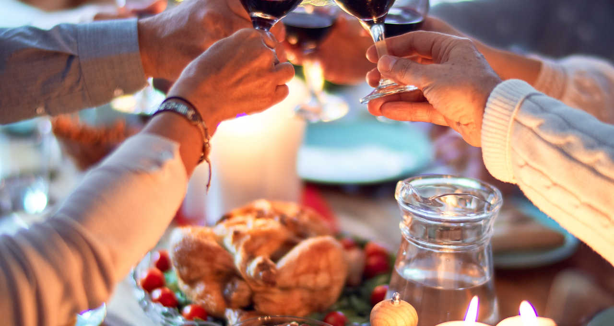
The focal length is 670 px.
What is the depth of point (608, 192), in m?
0.602
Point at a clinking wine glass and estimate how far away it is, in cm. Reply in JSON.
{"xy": [307, 45], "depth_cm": 92.3}
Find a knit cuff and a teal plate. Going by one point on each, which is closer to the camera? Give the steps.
Knit cuff: pixel (502, 127), depth ≈ 63.8 cm
Teal plate: pixel (361, 151), depth ≈ 142.6 cm
Depths: 63.8 < 142.6
Answer: knit cuff
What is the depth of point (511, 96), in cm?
63.4
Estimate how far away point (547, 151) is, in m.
0.617
